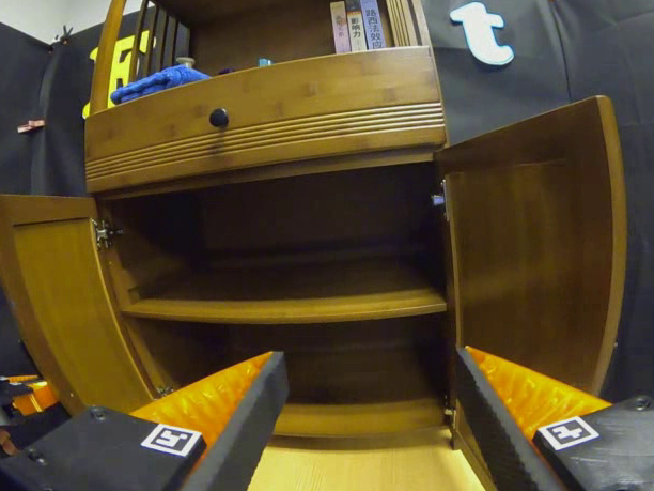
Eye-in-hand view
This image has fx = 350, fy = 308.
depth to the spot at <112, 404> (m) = 0.434
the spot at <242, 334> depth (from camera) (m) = 0.910
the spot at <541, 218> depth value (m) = 0.193
